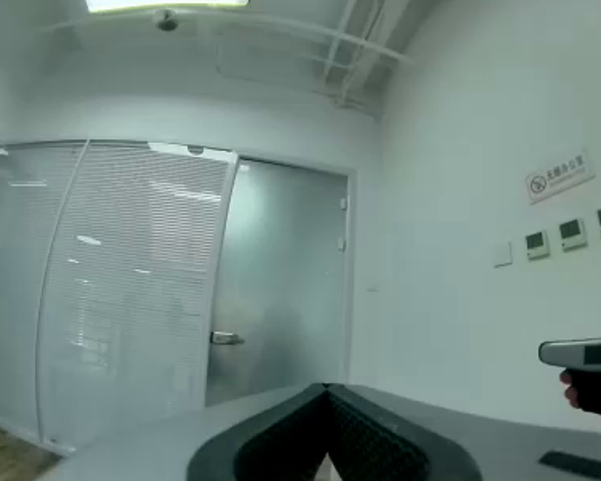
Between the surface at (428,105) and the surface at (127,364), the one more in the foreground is the surface at (127,364).
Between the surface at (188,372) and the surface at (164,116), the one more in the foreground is the surface at (188,372).
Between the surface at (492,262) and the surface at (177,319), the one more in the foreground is the surface at (492,262).
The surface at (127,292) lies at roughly 129 cm from the camera.
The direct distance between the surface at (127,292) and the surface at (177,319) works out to 36 cm.
